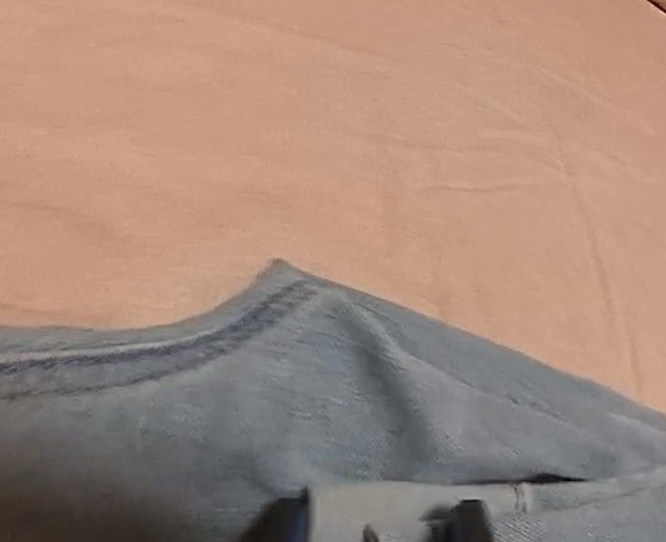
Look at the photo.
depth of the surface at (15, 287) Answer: 12.4 cm
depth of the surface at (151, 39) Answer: 19.0 cm
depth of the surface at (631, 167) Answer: 27.0 cm
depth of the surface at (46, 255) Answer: 13.1 cm
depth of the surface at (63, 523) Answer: 9.1 cm
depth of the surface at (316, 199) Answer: 17.2 cm
